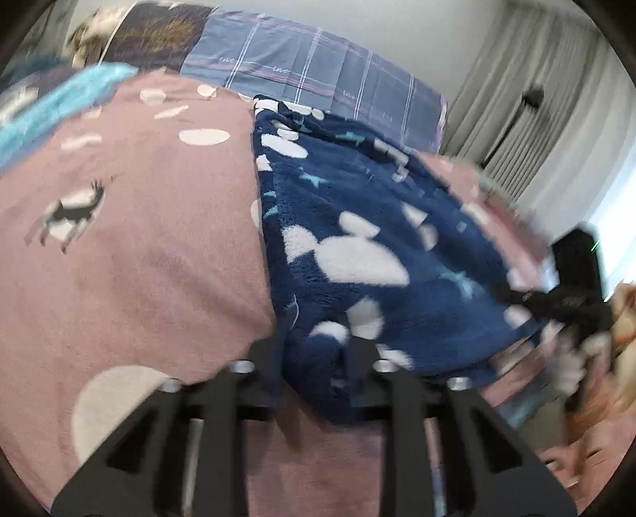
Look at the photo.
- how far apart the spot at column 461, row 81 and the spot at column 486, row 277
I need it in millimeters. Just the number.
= 1898
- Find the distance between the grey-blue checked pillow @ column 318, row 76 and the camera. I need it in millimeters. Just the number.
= 901
